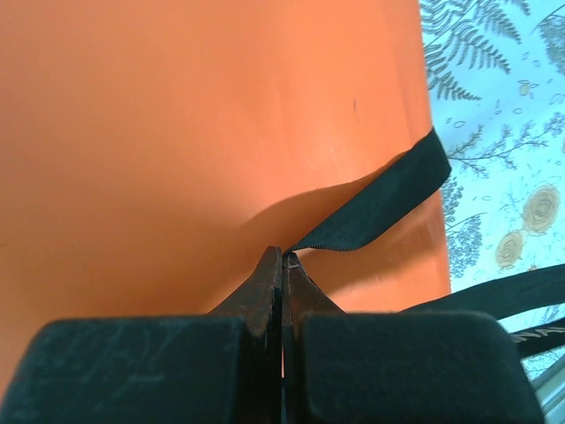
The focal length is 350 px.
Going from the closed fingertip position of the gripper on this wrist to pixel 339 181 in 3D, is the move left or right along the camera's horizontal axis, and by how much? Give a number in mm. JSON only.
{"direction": "right", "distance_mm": 33}

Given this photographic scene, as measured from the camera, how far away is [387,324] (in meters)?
0.034

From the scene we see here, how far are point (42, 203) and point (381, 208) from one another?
17.0 cm

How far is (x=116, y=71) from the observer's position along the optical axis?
0.145 m

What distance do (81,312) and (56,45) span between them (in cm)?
11.5

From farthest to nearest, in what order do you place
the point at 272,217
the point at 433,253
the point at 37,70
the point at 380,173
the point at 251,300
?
the point at 433,253 > the point at 380,173 > the point at 272,217 > the point at 37,70 > the point at 251,300

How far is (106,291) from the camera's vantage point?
159 millimetres

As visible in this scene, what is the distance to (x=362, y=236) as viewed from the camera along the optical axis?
0.655 feet

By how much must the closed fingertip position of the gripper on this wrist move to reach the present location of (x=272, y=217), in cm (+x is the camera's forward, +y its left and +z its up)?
(3.2, 0.5, 1.6)

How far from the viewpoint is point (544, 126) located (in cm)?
24.8

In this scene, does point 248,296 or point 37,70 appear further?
point 37,70

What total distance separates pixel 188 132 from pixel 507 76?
8.38 inches

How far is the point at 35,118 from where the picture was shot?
0.137m

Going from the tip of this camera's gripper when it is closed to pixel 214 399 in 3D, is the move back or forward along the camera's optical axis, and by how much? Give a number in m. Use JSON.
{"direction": "back", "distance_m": 0.115}

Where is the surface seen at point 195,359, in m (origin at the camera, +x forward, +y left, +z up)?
(0.032, 0.008, -0.014)

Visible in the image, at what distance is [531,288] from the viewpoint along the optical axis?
278 millimetres

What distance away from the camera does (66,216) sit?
147 millimetres

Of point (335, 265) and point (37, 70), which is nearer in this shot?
point (37, 70)

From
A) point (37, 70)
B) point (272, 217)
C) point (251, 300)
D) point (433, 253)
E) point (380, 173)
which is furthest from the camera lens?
point (433, 253)

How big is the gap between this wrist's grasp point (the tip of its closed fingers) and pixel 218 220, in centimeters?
4.2

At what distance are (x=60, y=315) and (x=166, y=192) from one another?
0.240 ft

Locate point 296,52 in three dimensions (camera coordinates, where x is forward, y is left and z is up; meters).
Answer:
(0.172, -0.009, 0.080)

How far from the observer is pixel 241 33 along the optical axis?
0.524 ft

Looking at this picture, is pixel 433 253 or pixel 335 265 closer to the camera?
pixel 335 265

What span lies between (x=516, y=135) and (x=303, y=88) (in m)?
0.168

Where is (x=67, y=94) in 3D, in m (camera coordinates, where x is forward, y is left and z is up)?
(0.140, 0.087, 0.048)

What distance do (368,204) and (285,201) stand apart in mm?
51
